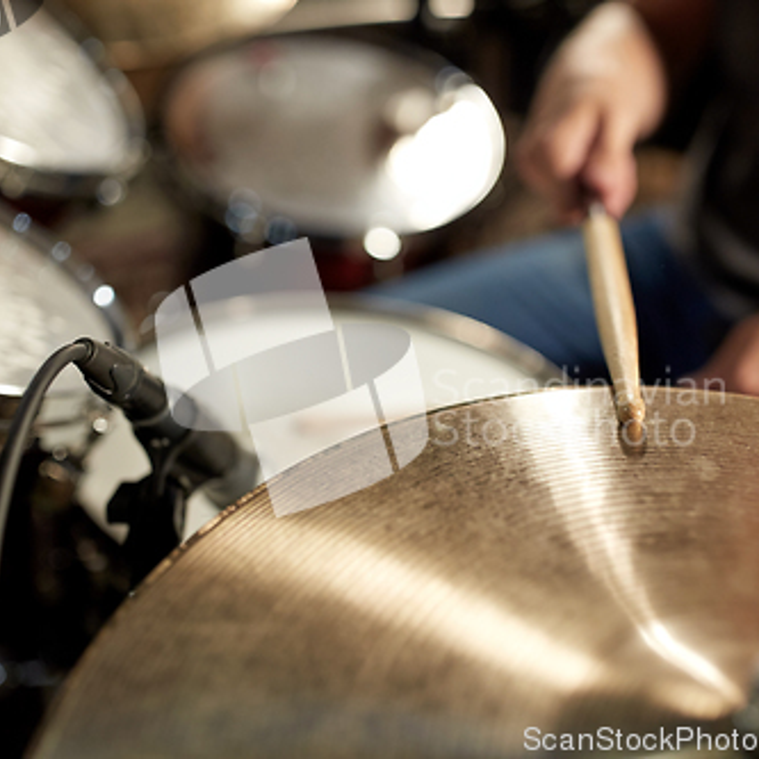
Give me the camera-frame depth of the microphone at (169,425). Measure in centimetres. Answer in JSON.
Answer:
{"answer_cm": 64.9}
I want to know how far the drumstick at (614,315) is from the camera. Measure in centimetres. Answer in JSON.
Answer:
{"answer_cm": 66.8}
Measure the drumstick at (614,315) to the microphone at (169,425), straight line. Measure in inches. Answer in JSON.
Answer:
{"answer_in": 12.1}
